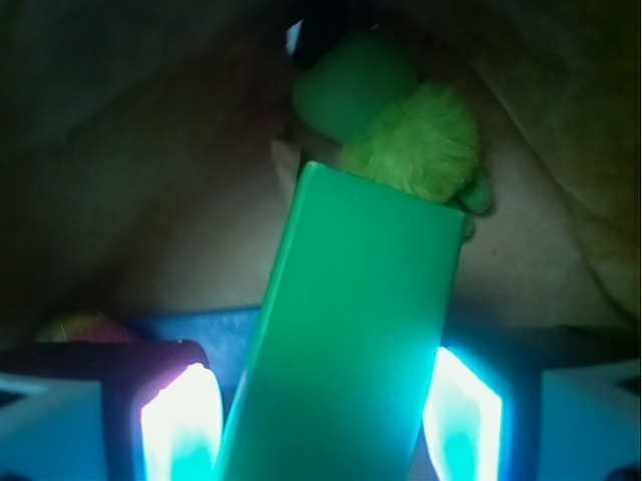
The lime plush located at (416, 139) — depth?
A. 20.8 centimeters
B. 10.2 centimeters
B.

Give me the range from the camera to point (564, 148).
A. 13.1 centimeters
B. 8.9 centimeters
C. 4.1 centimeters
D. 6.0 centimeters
B.

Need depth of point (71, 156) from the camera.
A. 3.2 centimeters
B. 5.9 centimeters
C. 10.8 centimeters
C.

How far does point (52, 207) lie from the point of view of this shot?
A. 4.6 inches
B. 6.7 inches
A.

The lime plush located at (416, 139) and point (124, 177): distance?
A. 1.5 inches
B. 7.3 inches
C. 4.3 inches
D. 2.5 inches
C.

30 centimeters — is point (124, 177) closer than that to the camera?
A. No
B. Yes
B.

